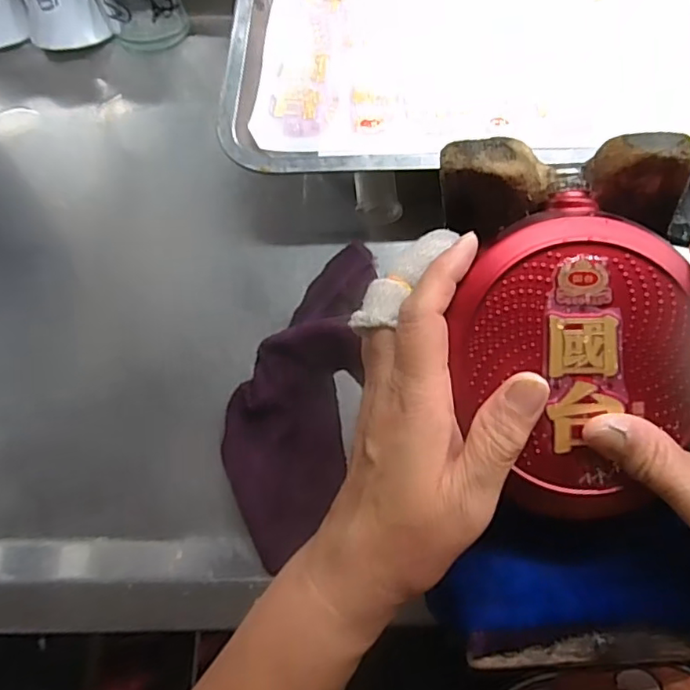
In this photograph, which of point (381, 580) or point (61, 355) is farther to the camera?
point (61, 355)

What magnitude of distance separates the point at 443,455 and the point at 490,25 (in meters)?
0.32

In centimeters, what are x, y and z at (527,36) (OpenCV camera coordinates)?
(13.3, -22.5, 37.4)

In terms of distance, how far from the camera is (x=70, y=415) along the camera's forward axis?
738mm

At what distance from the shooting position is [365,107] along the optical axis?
0.38 meters

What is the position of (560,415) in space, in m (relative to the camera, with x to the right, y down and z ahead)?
(0.096, 0.029, 0.245)

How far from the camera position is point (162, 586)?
37.4 cm

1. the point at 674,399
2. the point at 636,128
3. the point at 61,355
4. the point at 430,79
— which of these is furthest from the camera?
the point at 61,355

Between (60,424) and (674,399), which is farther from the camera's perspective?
(60,424)

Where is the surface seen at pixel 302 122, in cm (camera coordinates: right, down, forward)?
(-2.4, -15.0, 38.2)

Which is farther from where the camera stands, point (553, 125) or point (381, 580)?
point (553, 125)

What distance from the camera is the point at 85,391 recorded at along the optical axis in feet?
2.45

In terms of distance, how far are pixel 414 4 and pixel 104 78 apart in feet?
0.90

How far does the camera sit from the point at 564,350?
242mm

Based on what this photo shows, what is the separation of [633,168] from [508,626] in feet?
0.73

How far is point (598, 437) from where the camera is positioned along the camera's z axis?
232mm

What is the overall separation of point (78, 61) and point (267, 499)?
39.4 cm

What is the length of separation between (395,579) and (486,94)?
296mm

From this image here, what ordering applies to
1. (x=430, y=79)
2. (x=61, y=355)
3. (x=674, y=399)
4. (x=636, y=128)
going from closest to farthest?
(x=674, y=399) < (x=636, y=128) < (x=430, y=79) < (x=61, y=355)

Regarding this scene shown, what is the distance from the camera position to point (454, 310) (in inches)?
9.76

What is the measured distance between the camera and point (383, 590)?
0.804 feet

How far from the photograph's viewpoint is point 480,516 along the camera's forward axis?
0.761 ft

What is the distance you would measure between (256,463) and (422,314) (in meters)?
0.17
